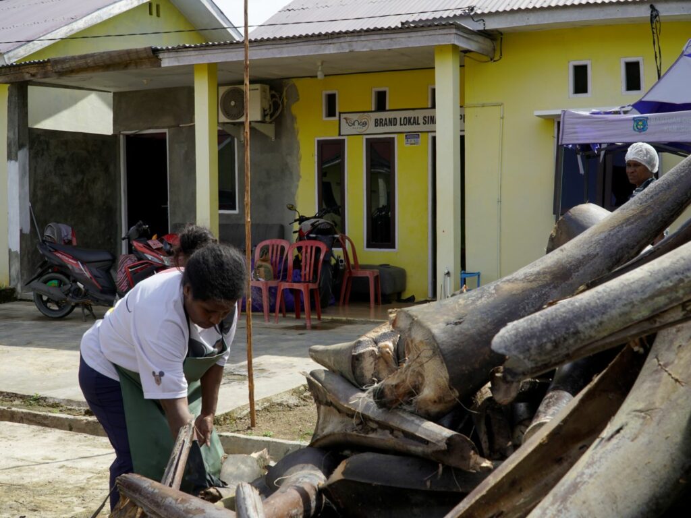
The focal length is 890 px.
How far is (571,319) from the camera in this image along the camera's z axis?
1.56 m

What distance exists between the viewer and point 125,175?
50.5 ft

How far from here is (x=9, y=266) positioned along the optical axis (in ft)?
44.5

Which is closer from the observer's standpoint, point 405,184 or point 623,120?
point 623,120

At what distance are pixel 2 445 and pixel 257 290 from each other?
532cm

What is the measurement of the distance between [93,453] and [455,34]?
6168 millimetres

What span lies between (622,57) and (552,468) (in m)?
8.63

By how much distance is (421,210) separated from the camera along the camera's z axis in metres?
12.5

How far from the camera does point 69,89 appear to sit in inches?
607

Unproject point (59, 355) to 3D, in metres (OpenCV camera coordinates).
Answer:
(-2.91, 0.98, 9.06)

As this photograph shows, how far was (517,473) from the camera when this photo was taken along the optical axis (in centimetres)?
262

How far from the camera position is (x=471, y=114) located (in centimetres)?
1104

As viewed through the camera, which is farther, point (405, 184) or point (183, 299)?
point (405, 184)

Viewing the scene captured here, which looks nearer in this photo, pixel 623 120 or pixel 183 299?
pixel 183 299

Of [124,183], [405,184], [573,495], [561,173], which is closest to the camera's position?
[573,495]

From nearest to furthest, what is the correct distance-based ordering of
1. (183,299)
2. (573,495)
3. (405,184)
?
(573,495) → (183,299) → (405,184)

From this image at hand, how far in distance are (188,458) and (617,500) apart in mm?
2115

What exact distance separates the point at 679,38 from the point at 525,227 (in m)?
2.75

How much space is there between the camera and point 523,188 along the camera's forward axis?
35.6ft

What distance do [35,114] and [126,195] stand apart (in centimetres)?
200

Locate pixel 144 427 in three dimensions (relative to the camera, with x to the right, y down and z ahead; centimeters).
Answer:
(-85, 71, 376)

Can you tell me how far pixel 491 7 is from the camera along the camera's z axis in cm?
1105

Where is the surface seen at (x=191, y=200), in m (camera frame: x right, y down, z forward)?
(-2.44, -0.93, 14.17)
